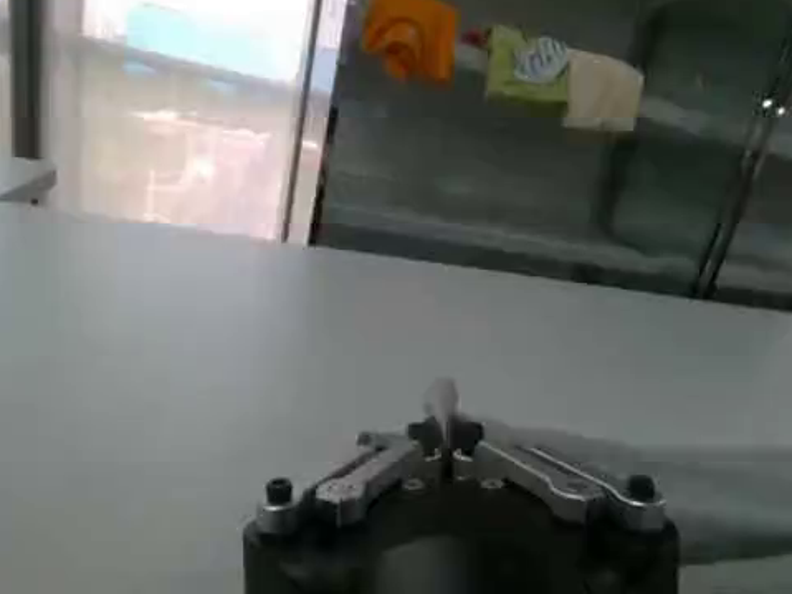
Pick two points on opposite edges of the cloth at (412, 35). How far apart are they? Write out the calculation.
Actual size ≈ 18.0 cm
Edges: (364, 31), (455, 40)
Apparent size = √((455 - 364)² + (40 - 31)²) = 91 px
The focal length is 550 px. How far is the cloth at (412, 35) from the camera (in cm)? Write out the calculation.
Depth = focal length · actual size / apparent size = 550 · 18.0 / 91 = 108.8 cm
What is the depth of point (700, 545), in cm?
25.4
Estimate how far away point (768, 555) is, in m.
0.259
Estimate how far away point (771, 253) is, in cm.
197.3
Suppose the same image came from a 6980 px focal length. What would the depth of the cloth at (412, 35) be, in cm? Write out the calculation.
Depth = focal length · actual size / apparent size = 6980 · 18.0 / 91 = 1380.7 cm
